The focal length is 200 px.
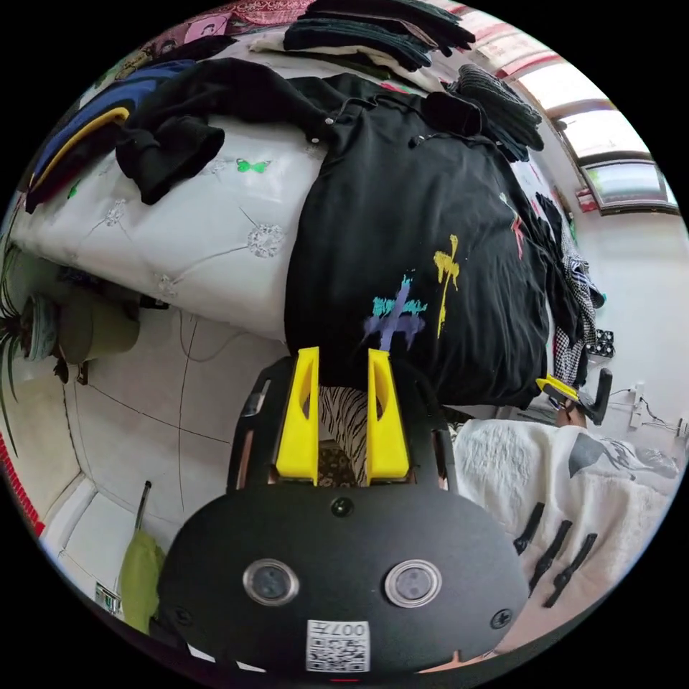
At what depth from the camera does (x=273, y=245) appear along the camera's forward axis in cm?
19.2

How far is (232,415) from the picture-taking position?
3.358ft

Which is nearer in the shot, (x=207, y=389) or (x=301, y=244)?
(x=301, y=244)

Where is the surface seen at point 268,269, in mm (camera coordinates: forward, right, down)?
(194, -84, -85)

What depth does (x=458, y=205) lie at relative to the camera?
0.252 m

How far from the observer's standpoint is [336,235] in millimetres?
201

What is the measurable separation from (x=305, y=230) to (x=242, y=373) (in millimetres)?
1043

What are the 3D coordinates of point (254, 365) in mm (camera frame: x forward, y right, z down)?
(1067, -524, 86)

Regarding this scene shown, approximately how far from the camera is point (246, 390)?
3.438 ft

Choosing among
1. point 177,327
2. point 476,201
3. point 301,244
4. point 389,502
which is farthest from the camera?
point 177,327

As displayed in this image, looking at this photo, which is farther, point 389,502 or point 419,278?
point 419,278

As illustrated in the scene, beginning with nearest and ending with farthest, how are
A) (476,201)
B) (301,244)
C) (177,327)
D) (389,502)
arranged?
(389,502) < (301,244) < (476,201) < (177,327)

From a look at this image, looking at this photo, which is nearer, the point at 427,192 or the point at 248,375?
the point at 427,192

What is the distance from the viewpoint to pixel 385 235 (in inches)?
8.67

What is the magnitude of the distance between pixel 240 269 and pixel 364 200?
0.168m

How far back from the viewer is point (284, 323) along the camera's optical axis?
0.220 m

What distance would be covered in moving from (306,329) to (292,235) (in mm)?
108

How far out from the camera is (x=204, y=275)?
0.582 feet

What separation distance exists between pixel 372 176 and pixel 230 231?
191 millimetres

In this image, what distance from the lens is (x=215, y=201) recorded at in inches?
6.42

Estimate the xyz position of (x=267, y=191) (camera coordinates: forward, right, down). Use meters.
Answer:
(0.185, -0.095, -0.187)

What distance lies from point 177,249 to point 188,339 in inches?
41.88

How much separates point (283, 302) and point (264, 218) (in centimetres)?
10.0
